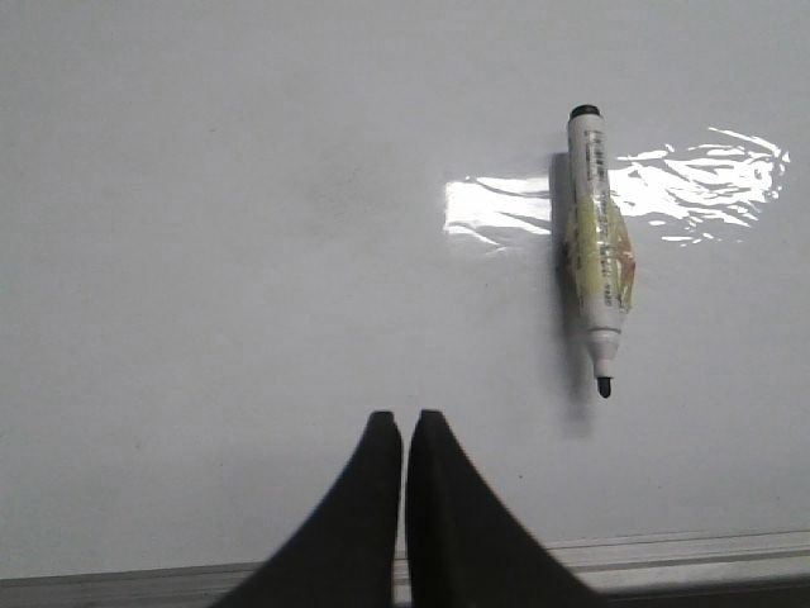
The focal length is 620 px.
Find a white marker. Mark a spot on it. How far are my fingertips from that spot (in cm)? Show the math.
Where the fingertips would meet: pixel (403, 456), depth: about 11.6 cm
White marker: pixel (598, 243), depth: about 25.8 cm
Forward = object depth - fingertip depth = 25.8 - 11.6 = 14.2 cm
Right of the fingertips: about 8.0 cm
Down from the fingertips: about -4.7 cm
Total distance = sqrt(forward^2 + right^2 + down^2) = sqrt(14.2^2 + 8.0^2 + (-4.7)^2) = 17.0 cm
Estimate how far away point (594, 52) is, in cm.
31.6
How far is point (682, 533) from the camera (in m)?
0.234
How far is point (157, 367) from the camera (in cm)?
26.6
